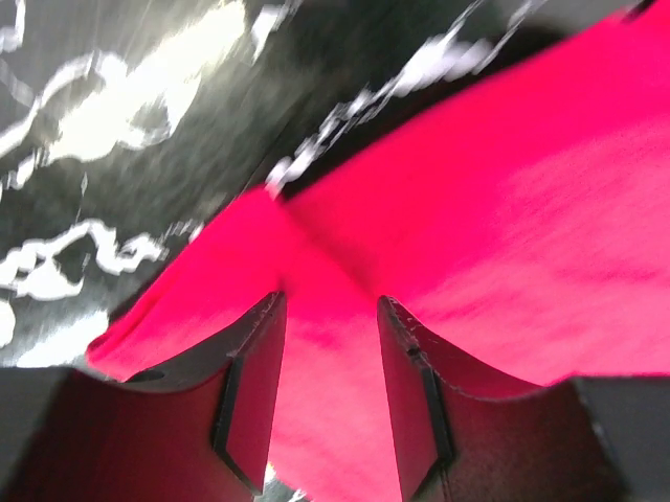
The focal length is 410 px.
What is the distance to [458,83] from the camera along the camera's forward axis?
0.13 m

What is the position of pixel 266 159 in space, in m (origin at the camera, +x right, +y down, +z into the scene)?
(-0.023, -0.031, 0.134)

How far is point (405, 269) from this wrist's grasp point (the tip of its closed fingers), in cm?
3.2

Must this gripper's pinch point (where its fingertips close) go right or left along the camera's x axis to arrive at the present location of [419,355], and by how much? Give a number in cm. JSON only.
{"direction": "right", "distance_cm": 2.1}

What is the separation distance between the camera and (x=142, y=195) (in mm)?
136

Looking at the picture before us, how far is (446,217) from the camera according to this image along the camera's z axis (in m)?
0.15

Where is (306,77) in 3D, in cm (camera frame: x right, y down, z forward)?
(-0.9, -5.4, 12.4)

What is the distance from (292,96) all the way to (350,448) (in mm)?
161

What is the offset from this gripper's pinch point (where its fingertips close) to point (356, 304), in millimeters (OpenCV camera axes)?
(10, 0, 7)

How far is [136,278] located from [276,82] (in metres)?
0.09

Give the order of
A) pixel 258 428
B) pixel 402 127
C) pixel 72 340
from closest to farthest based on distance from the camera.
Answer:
pixel 258 428, pixel 402 127, pixel 72 340

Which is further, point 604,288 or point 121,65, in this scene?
point 604,288

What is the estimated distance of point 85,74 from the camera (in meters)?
0.12

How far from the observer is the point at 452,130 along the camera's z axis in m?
0.13

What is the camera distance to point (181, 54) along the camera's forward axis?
0.388 feet

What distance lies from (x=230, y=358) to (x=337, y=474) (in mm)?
154

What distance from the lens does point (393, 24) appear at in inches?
4.69

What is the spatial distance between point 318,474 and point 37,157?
0.19m

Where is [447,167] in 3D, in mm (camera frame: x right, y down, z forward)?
(38, -29, 138)

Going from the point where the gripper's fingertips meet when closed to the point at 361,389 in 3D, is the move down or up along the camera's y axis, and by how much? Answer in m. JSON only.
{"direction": "down", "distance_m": 0.040}

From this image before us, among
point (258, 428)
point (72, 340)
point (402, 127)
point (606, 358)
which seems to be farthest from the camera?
point (606, 358)

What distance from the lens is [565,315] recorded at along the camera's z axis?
175mm

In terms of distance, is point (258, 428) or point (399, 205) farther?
point (399, 205)

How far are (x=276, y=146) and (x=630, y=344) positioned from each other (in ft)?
0.59

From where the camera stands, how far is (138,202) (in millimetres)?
137

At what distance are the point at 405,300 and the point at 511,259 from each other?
0.04 meters
